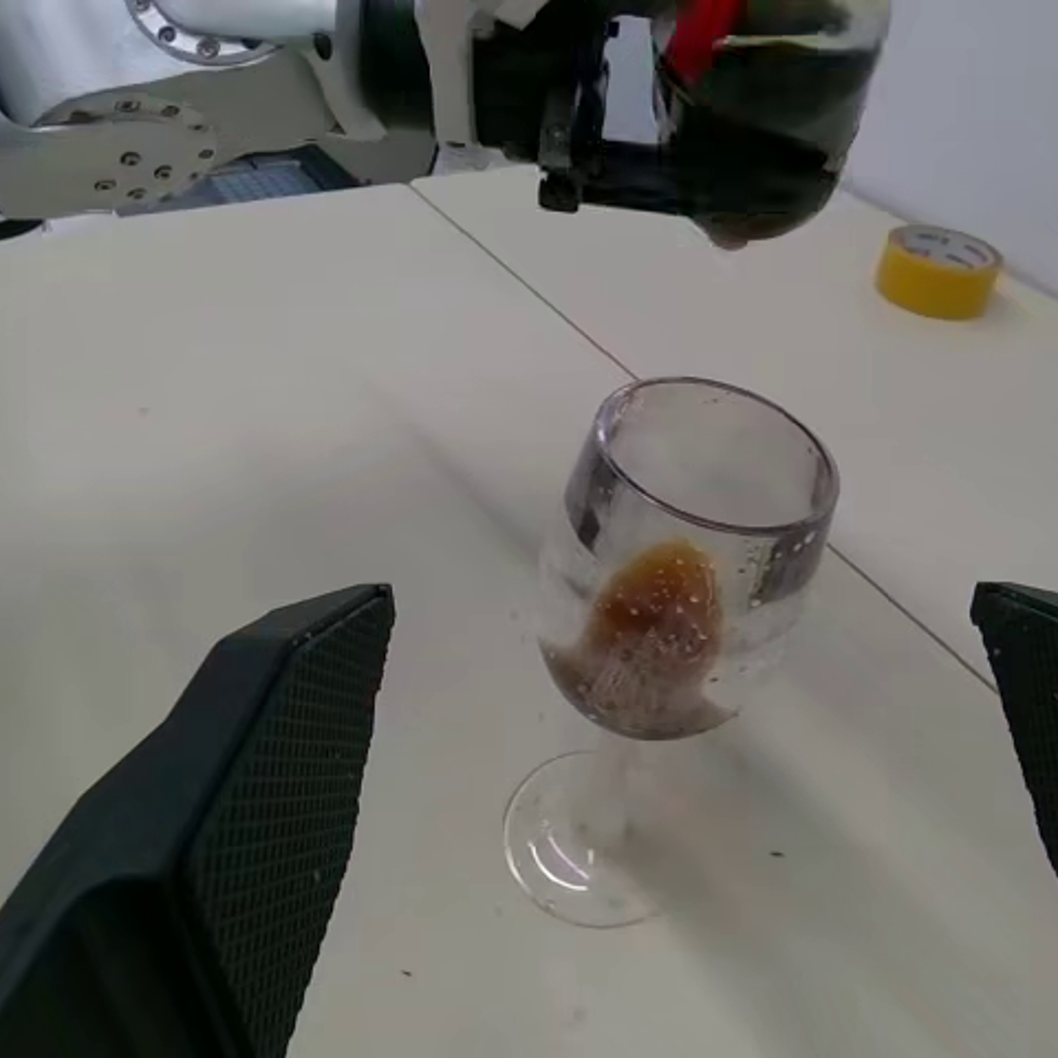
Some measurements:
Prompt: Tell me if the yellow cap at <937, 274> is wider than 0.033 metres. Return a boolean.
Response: true

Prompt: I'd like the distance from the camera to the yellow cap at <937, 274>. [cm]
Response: 60.2 centimetres

